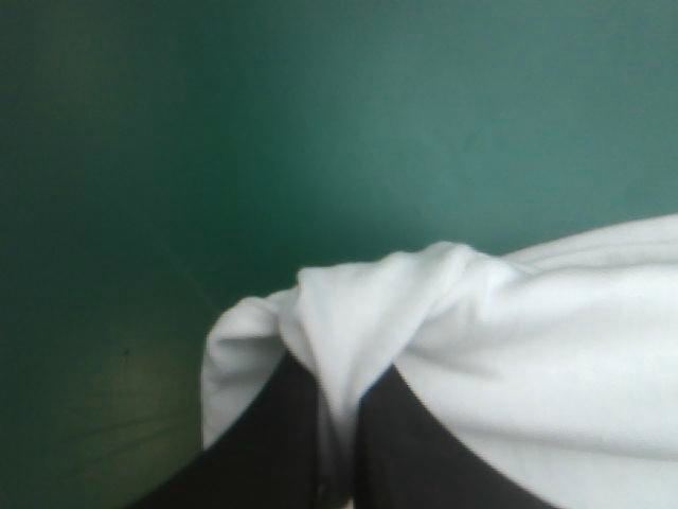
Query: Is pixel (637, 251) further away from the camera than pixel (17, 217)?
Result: no
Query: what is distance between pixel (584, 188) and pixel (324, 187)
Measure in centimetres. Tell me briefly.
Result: Between pixel (584, 188) and pixel (324, 187), the distance is 9.0 centimeters.
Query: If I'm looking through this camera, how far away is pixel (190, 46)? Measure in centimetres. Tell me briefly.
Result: The depth of pixel (190, 46) is 19.5 centimeters.
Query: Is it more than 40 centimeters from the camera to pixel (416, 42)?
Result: no
